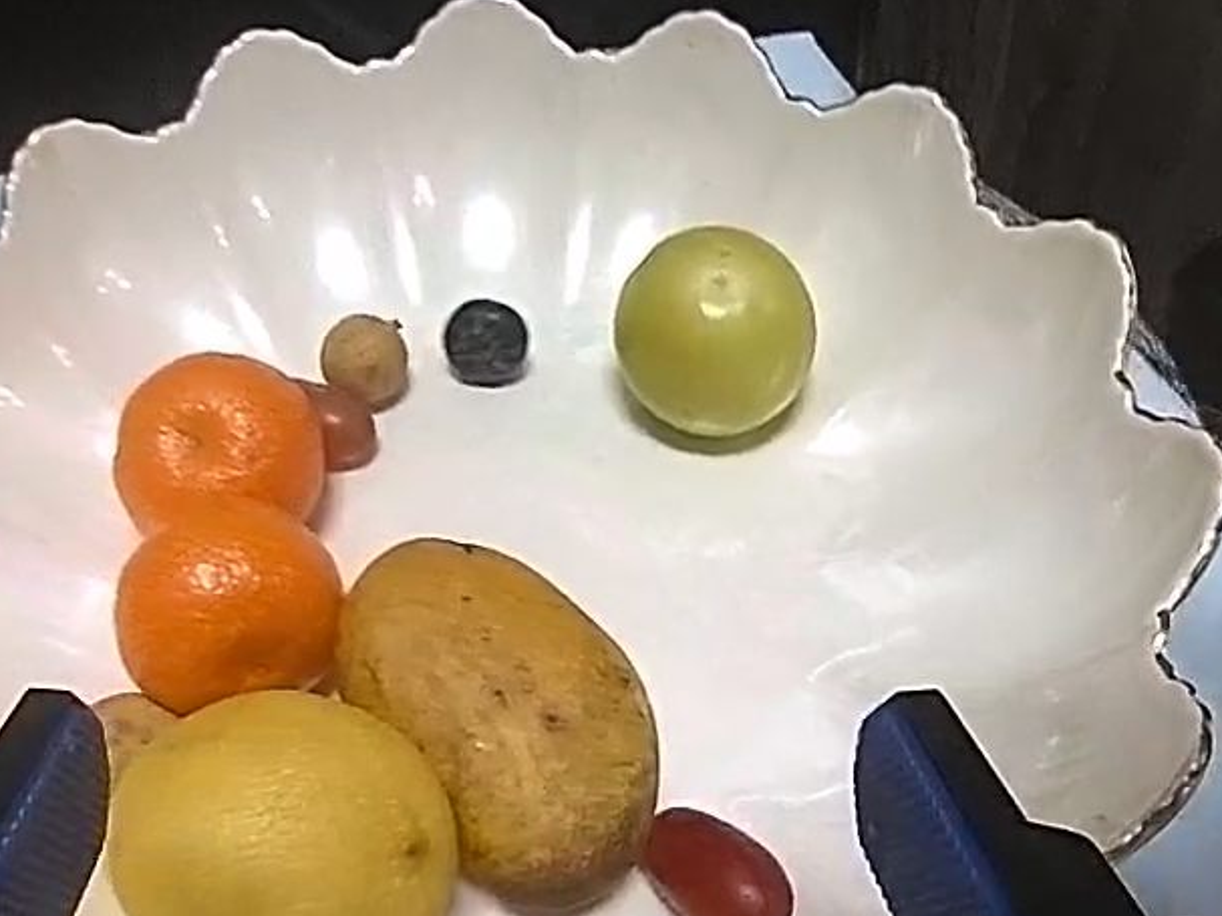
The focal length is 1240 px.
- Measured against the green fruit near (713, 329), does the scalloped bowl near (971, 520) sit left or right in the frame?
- Right.
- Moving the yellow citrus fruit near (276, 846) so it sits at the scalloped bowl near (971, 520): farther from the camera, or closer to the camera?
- Farther.
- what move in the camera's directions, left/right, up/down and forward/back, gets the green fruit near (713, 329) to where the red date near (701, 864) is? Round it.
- Left 1 centimetre, down 10 centimetres, back 7 centimetres.
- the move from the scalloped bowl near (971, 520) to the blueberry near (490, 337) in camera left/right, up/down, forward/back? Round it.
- Left 11 centimetres, up 4 centimetres, forward 5 centimetres.
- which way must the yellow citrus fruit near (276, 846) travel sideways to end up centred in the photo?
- Right.
